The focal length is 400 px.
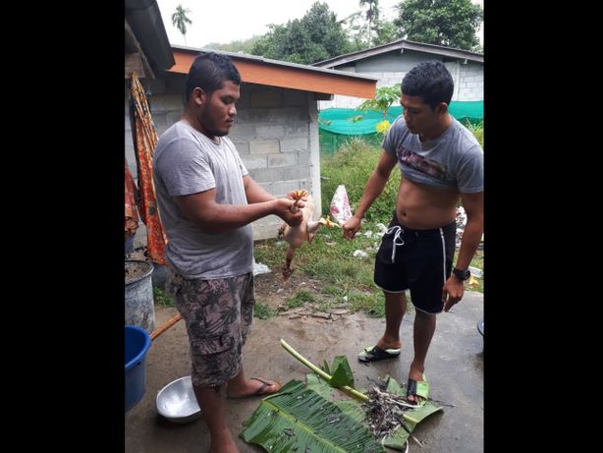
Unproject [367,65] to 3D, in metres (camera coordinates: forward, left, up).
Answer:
(17.32, -2.91, 7.06)

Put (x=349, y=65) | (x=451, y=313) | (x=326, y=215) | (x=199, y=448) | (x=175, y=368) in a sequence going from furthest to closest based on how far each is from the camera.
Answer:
(x=349, y=65)
(x=326, y=215)
(x=451, y=313)
(x=175, y=368)
(x=199, y=448)

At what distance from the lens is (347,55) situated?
1664 centimetres

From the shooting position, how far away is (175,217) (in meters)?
2.12

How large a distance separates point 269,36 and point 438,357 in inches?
1430

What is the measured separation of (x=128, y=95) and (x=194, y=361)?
3306mm

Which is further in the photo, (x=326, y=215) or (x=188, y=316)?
(x=326, y=215)

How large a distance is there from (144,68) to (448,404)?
4.37 metres

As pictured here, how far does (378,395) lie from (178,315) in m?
2.25

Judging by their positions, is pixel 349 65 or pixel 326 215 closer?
pixel 326 215

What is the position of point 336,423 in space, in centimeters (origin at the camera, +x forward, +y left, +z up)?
(254, -22, -125)

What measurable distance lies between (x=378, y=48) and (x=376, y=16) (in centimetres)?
3013

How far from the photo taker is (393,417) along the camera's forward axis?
273cm

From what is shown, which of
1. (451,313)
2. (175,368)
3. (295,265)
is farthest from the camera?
(295,265)

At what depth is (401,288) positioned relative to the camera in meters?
3.12

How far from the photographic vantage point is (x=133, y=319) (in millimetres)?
3579

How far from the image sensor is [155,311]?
447 centimetres

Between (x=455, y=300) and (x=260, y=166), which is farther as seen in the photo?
(x=260, y=166)

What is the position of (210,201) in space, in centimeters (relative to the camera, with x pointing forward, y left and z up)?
(193, 44, 12)

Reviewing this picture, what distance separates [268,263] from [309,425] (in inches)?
132

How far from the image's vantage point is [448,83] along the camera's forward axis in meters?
2.48

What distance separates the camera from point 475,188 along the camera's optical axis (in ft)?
8.08

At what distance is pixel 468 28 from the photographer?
24.1 m
